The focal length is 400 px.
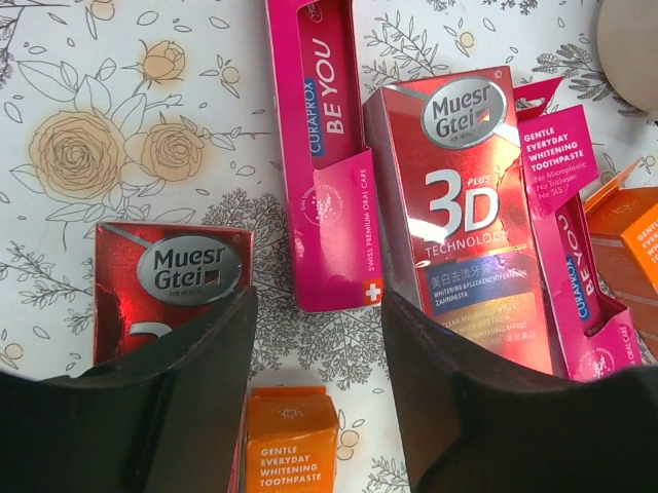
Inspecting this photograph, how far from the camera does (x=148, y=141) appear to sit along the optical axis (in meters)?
0.18

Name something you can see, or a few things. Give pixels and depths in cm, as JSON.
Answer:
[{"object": "orange box", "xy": [288, 442], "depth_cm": 16.1}, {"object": "slim pink box", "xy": [318, 154], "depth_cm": 16.0}, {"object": "larger red box", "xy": [463, 216], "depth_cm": 16.5}]

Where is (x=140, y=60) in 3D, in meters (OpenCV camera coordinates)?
(-0.080, -0.085, 0.178)

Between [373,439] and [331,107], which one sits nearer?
[331,107]

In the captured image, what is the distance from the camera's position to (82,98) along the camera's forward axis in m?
0.18

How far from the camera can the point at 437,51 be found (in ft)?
0.65

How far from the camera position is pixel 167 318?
0.444 feet

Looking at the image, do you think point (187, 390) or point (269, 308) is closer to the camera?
point (187, 390)

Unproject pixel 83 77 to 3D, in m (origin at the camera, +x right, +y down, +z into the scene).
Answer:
(-0.104, -0.076, 0.175)

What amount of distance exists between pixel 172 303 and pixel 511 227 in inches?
5.40

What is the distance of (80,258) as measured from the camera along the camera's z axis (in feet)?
0.59

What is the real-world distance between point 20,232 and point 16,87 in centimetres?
6.2

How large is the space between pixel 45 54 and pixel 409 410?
201 mm

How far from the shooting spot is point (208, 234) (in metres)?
0.14

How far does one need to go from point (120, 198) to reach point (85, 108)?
42 mm

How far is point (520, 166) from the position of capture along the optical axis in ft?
0.55

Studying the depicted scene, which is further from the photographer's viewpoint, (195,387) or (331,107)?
(331,107)

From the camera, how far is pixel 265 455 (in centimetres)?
15.9
